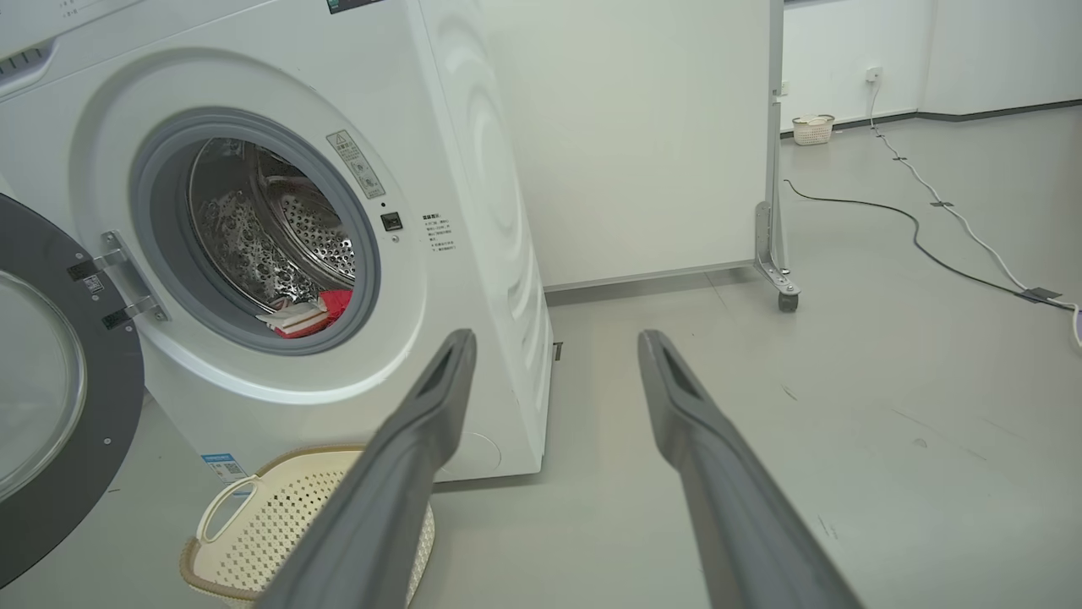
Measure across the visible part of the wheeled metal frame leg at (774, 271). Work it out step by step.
True span ≈ 25.2 cm
Edge pixels: (755, 213), (788, 311)
Span in the image = √((788 − 755)² + (311 − 213)²) = 103 px
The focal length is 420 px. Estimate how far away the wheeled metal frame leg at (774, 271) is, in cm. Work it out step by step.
Depth = focal length × true span / span in the image = 420 × 25.2 / 103 = 102.8 cm
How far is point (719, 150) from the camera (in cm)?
94.6
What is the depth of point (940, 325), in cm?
83.5
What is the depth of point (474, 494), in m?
0.677
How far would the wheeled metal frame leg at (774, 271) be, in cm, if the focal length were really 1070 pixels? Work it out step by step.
Depth = focal length × true span / span in the image = 1070 × 25.2 / 103 = 261.8 cm
